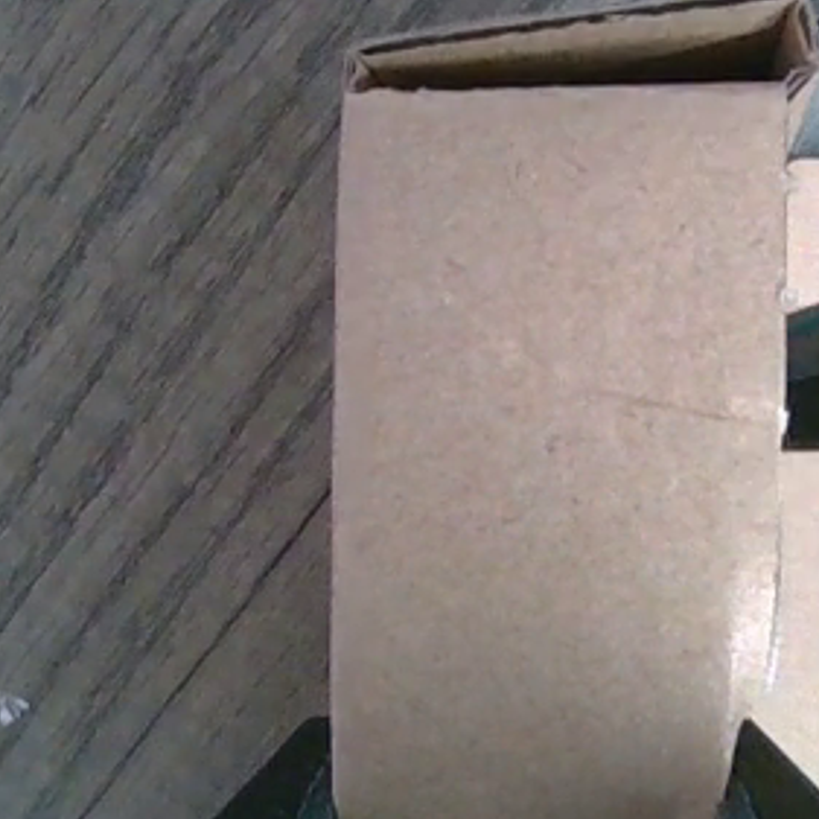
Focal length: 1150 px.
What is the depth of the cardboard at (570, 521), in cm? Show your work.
True size: about 2.9 cm
Edges: (335, 516), (775, 526)
Apparent size = sqrt((775 - 335)^2 + (526 - 516)^2) = 440 px
Depth = focal length * true size / apparent size = 1150 * 2.9 / 440 = 7.6 cm
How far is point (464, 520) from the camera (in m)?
0.074
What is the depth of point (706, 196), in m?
0.073
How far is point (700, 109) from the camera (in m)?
0.073
